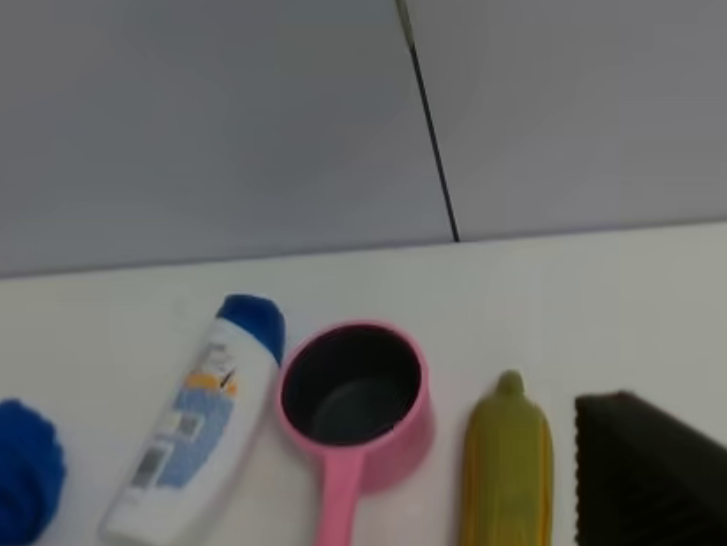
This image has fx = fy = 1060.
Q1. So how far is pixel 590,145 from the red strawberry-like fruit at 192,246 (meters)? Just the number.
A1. Not in view.

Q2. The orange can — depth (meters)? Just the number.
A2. Not found.

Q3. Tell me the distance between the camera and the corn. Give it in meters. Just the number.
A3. 0.496

